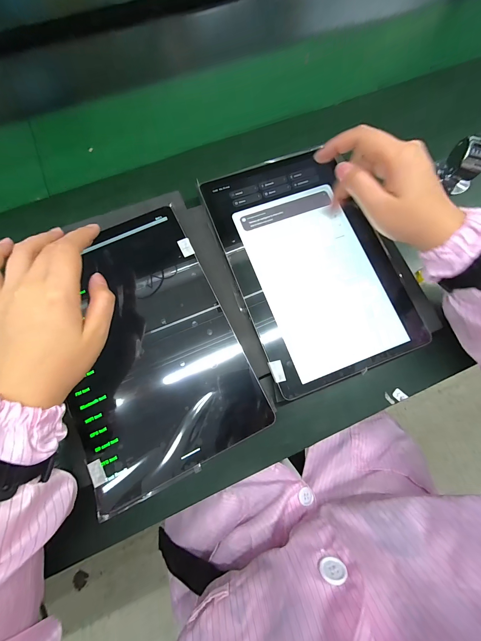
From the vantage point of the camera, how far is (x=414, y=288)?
28.8 cm

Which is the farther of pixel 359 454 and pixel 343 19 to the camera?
pixel 343 19

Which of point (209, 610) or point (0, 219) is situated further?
point (0, 219)

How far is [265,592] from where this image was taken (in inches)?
7.96

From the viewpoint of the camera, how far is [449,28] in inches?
49.74

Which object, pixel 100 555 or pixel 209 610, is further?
pixel 100 555

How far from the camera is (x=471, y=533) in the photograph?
0.183m

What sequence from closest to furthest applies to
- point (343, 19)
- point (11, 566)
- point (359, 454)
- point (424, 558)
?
1. point (11, 566)
2. point (424, 558)
3. point (359, 454)
4. point (343, 19)

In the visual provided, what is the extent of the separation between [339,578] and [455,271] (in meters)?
0.255

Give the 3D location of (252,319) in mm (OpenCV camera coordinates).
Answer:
(12, -1, 270)

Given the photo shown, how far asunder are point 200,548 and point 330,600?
23.1cm

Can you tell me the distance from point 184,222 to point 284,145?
435mm

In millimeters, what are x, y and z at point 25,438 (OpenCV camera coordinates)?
(-140, 77, 173)

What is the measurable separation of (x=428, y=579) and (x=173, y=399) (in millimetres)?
229

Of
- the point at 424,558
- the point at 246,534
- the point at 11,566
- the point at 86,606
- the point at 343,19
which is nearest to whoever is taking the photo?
the point at 11,566

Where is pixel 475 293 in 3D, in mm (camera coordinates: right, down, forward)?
(209, -24, 237)

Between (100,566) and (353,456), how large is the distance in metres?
0.973

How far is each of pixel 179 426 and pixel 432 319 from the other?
280mm

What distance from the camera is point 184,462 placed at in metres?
0.234

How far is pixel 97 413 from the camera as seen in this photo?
24.3 cm

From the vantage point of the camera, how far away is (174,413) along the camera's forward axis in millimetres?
244

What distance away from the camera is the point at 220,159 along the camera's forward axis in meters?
0.605

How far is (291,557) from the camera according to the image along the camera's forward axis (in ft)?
0.680
